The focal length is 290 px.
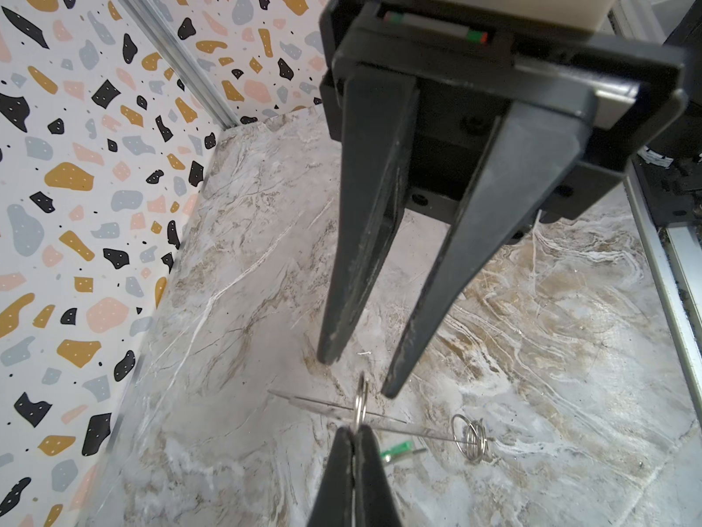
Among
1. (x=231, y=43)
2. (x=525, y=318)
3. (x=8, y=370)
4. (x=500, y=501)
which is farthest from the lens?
(x=231, y=43)

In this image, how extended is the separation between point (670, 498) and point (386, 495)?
336mm

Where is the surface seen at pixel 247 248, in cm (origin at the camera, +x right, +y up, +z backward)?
(-18.5, 2.3, -52.6)

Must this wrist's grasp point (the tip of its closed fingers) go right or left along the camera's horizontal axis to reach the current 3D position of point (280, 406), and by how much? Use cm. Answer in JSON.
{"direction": "left", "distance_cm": 9.2}

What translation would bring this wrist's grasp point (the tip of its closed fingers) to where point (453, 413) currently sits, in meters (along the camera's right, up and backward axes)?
(0.112, -0.097, -0.221)

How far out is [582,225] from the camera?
355 mm

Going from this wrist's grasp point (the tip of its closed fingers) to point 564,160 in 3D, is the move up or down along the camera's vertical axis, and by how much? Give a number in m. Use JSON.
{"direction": "up", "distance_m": 0.078}

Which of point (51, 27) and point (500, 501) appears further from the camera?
point (51, 27)

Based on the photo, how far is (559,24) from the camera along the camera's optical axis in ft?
0.269

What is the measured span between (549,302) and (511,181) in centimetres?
31.9

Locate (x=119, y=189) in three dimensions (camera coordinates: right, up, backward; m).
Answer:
(-0.411, 0.122, -0.528)

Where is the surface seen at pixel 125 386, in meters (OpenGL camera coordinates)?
(-0.394, -0.200, -0.503)

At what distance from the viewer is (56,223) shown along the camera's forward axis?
442mm

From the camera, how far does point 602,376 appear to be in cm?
28.6

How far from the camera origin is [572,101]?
0.073 m

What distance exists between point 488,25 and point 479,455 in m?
0.330

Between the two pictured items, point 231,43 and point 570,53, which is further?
point 231,43

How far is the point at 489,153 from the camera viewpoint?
3.01 inches

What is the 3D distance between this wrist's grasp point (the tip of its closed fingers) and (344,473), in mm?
22

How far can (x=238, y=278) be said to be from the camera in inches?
19.80

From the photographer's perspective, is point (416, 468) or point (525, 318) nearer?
point (416, 468)

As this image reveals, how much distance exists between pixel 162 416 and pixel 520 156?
1.777 feet

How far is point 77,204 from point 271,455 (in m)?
0.470

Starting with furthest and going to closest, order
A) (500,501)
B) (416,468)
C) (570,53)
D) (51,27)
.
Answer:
(51,27), (416,468), (500,501), (570,53)

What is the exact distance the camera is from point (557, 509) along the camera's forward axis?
254 millimetres

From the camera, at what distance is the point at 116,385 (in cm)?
49.2

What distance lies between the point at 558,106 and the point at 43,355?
24.19 inches
